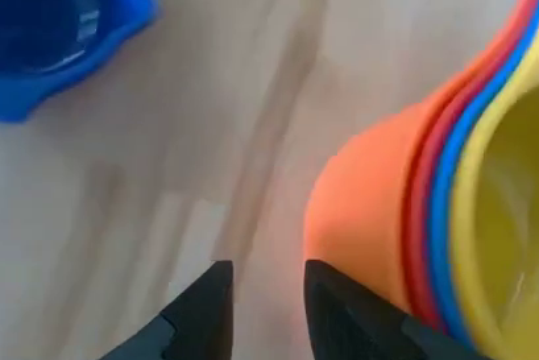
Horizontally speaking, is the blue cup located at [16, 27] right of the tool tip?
No.
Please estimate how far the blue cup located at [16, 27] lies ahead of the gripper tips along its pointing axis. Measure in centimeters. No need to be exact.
2 cm ahead.
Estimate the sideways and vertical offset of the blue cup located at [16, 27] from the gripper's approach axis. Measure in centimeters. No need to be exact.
The gripper should go 7 cm to the left and 6 cm up.
